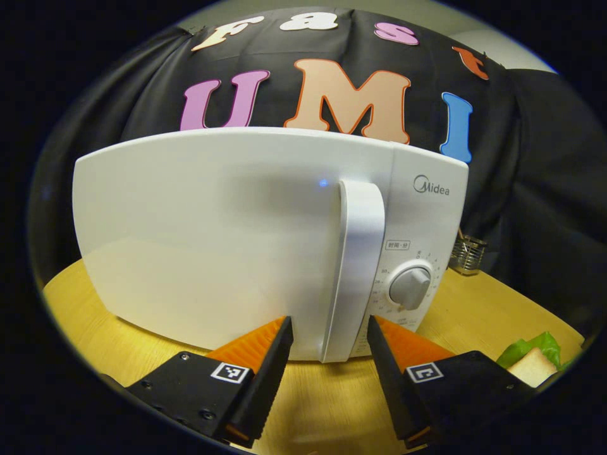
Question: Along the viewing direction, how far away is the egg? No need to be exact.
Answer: This image doesn't seem to have an egg in it.

Question: Does the spot at pixel x=313, y=168 lie beyond 50 millimetres of the camera? Answer yes or no.
Answer: yes

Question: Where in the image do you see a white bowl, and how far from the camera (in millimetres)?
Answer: I don't see any white bowl in this image.

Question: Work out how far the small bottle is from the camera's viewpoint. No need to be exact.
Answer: I can't find the small bottle in this picture.

